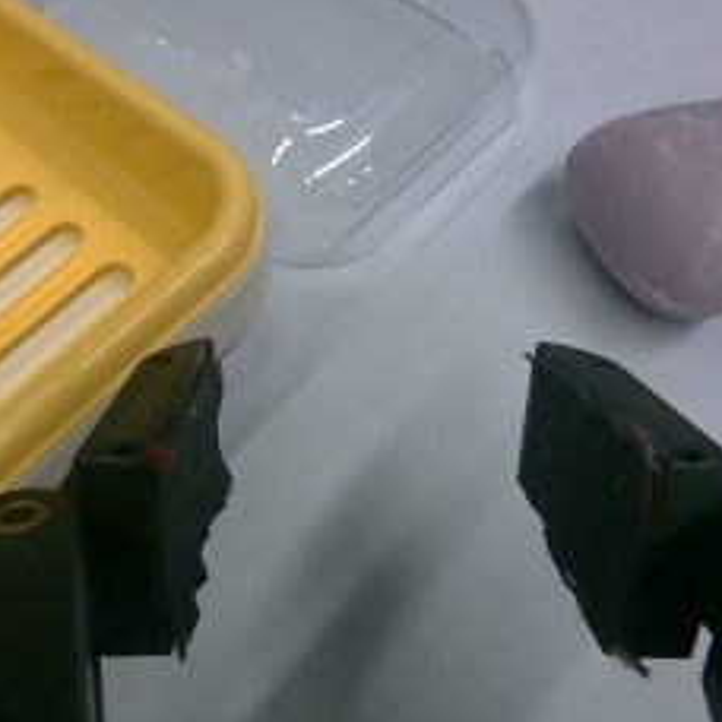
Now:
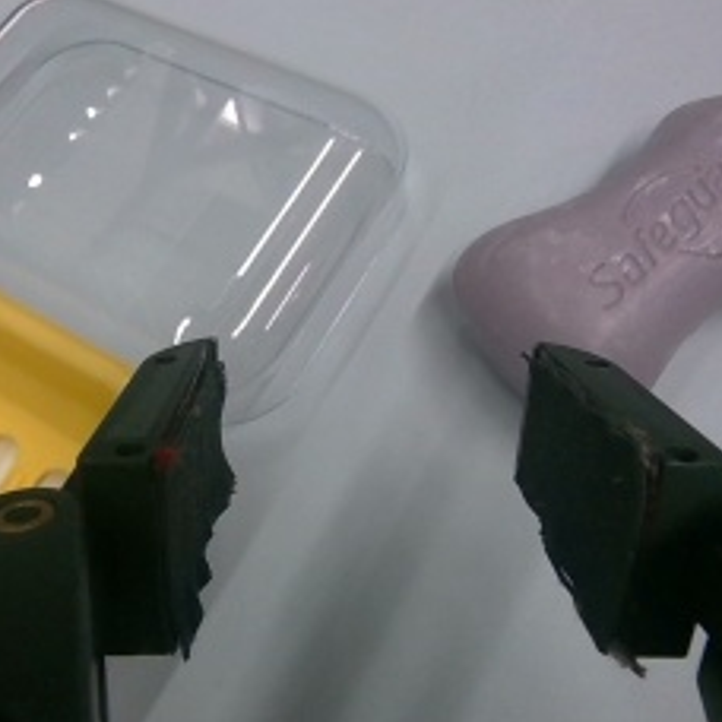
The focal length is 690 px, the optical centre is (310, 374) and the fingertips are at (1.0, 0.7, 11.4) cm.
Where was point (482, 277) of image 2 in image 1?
[605, 150]
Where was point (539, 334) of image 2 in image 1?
[658, 206]
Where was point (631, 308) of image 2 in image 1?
out of view
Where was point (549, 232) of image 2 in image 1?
[684, 115]
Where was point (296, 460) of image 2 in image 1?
[366, 319]
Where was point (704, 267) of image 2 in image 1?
out of view
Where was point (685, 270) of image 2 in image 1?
out of view
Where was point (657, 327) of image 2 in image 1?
out of view
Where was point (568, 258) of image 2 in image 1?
[701, 139]
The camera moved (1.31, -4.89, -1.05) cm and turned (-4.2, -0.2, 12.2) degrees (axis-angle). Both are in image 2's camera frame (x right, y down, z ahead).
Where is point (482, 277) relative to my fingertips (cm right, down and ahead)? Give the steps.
In image 1: (605, 150)
Lens distortion: small
With the camera's turn undone = (605, 150) rotated by (4.2, 0.2, -12.2) degrees = (556, 32)
Disparity in y = 32 - 277 = -245 px
Pixels from centre = 32 - 374 = -342 px
Depth = (focal length * move down - pixels from centre * move ahead) / disparity = (690 * (-4.89) - (-342) * (-1.05)) / (-245) = (-3374.1 - 359.1) / (-245) = -3733.2 / (-245) = 15.2 cm
Right of the camera = (x - centre x) * depth / focal length = (482 - 310) * 15.2 / 690 = 3.8 cm
Down from the camera = (y - centre y) * depth / focal length = (277 - 374) * 15.2 / 690 = -2.1 cm
From the fingertips = (right, down, depth) - fingertips = (3.8, -2.1, 15.2) - (1.0, 0.7, 11.4) = (2.8, -2.8, 3.8) cm
Between the fingers? no
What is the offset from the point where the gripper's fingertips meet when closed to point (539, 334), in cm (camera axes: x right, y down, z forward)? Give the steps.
In image 1: (658, 206)
Lens distortion: small
With the camera's turn undone = (658, 206) rotated by (4.2, 0.2, -12.2) degrees = (620, 79)
Disparity in y = 79 - 334 = -255 px
Pixels from centre = 79 - 374 = -295 px
Depth = (focal length * move down - pixels from centre * move ahead) / disparity = (690 * (-4.89) - (-295) * (-1.05)) / (-255) = (-3374.1 - 309.75) / (-255) = -3683.85 / (-255) = 14.4 cm
Right of the camera = (x - centre x) * depth / focal length = (539 - 310) * 14.4 / 690 = 4.8 cm
Down from the camera = (y - centre y) * depth / focal length = (334 - 374) * 14.4 / 690 = -0.8 cm
From the fingertips = (right, down, depth) - fingertips = (4.8, -0.8, 14.4) - (1.0, 0.7, 11.4) = (3.8, -1.5, 3.0) cm
Between the fingers? no
